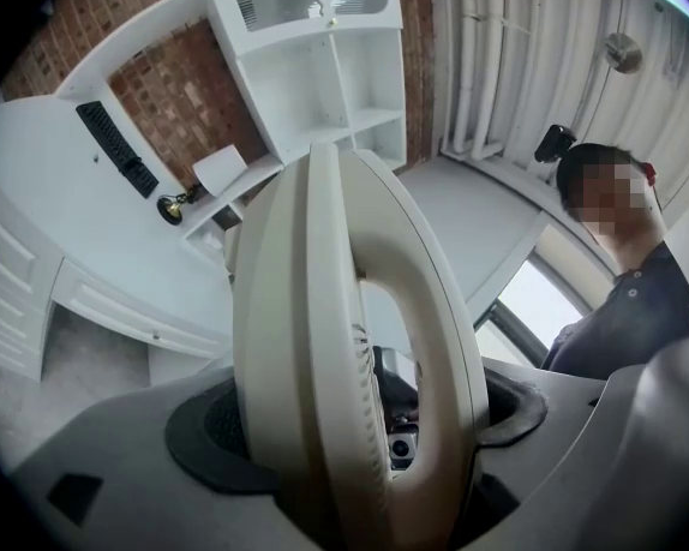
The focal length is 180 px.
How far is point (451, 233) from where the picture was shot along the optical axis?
1002 mm

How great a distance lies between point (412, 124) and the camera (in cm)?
106.2

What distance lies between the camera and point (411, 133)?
44.29 inches

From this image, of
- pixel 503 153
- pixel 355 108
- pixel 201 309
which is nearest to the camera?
pixel 201 309

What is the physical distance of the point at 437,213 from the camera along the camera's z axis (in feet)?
3.60

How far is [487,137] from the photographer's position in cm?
105.4

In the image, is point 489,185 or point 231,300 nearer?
point 231,300

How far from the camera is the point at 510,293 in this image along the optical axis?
3.486 feet

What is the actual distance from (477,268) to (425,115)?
1.22 meters

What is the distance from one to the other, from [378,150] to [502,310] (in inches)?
54.24

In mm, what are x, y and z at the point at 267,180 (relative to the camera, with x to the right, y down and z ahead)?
(-432, -517, 900)

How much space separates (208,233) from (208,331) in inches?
18.86

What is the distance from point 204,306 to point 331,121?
974mm

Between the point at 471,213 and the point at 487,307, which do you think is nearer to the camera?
the point at 487,307

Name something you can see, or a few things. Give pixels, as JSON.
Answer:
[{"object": "telephone", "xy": [323, 363]}]

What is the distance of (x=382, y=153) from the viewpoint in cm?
99.4

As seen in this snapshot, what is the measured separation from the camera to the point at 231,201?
0.62 metres

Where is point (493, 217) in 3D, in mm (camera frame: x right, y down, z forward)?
(1008, -394, 971)
